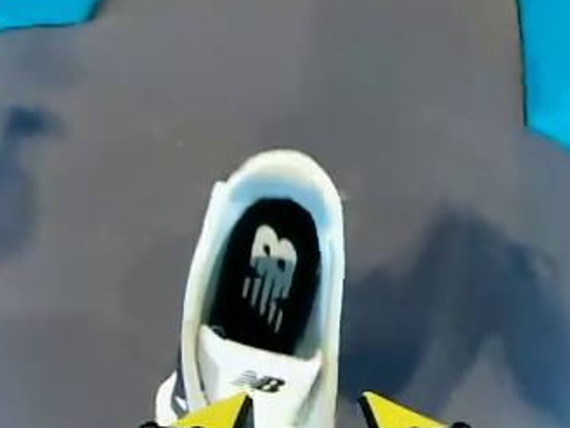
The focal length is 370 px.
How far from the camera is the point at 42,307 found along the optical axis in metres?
0.235

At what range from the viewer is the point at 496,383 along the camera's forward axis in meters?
0.266

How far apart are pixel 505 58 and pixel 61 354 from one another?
0.478m

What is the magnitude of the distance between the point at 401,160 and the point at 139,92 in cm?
20.8

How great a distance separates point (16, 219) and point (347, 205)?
26.4 centimetres

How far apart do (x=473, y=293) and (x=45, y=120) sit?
381 mm

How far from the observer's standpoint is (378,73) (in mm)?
275

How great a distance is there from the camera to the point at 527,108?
0.940 ft

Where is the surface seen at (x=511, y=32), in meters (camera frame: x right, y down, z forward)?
(0.232, -0.202, 0.297)

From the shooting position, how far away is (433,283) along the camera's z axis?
26.6cm

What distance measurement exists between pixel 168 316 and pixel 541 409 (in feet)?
1.228

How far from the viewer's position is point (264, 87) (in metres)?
0.264

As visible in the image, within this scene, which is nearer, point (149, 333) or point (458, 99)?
point (149, 333)

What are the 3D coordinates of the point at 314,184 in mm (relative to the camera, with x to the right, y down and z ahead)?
(12, -12, 144)

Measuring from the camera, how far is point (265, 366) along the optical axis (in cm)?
14.4

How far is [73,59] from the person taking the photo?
0.251 m

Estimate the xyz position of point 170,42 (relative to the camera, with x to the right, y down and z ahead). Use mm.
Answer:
(-92, -139, 260)

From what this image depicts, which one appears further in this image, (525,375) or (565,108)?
(525,375)

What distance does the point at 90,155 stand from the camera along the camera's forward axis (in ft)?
0.813

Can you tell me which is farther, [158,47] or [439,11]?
[439,11]

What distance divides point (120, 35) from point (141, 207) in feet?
0.489
